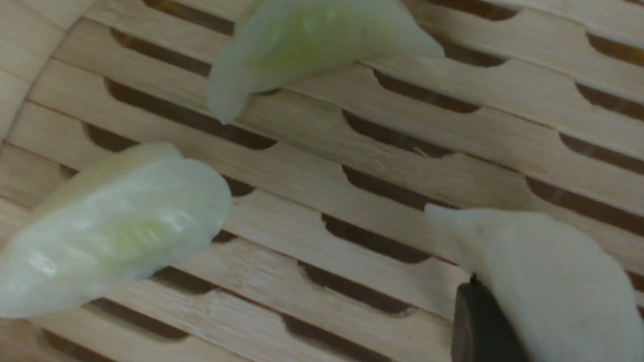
How far does the slats at <343, 151> lie from the point of view of this shot, in mm? Return JSON. -> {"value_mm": 148}
In this photo, does the surface at <369, 44> lie less than 300 mm from the point the shot was taken from? Return JSON. -> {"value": true}
Checking: how far is the surface at <405, 88> from my camera right now, in mm? Return JSON. -> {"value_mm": 149}
Estimate the camera's range to the surface at <471, 173>. Measure in mm. Return JSON. -> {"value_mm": 144}
Camera distance of the surface at <249, 216>, in mm? Return JSON. -> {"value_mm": 148}
If I'm looking through this camera, how far away is the surface at <159, 286>, in mm? Return JSON. -> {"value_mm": 146}
From the viewpoint of this shot, is the surface at <0, 231> under 77 mm away? Return JSON. -> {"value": false}
Tell me if the surface at <14, 321> is beyond 210 mm from the camera. Return JSON. -> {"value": false}
